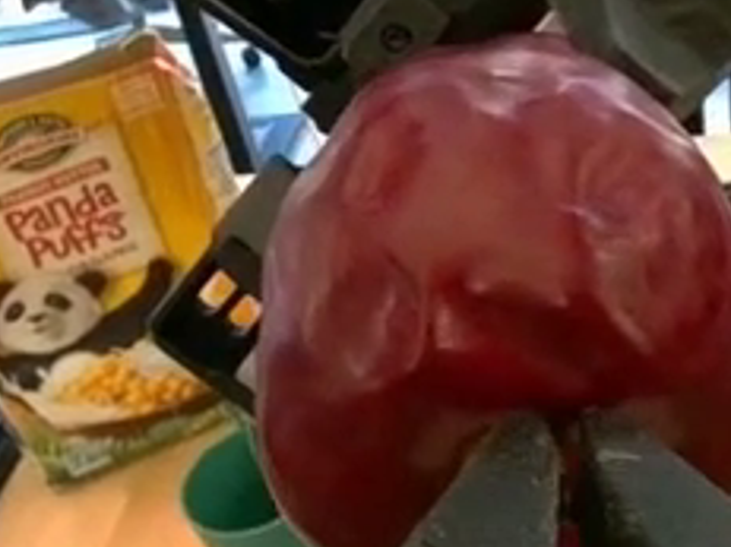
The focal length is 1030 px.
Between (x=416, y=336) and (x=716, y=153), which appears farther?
(x=716, y=153)

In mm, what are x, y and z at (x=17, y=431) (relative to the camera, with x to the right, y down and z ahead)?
(-222, 102, 684)

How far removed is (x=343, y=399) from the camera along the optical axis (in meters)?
0.119

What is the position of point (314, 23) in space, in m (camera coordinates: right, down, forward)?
(-0.011, -0.058, 0.238)

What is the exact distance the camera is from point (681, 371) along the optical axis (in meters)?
0.115

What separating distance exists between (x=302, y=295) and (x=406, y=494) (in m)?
0.027

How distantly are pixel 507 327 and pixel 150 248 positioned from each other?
0.564 metres

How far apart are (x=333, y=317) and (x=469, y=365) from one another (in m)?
0.018

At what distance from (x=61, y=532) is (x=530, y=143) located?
63.0 centimetres

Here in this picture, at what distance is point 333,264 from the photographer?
12.2 centimetres

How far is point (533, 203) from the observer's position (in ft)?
0.381

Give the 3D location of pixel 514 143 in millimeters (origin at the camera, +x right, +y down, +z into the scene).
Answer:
(18, -16, 121)

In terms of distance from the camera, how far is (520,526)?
7.6cm

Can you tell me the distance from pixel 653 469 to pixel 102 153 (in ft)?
1.840

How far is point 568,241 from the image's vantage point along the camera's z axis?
0.373 feet

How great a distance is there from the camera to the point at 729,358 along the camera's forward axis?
119 millimetres

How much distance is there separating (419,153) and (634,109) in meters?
0.029

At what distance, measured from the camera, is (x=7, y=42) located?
12.729 feet

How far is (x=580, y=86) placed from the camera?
12.9cm
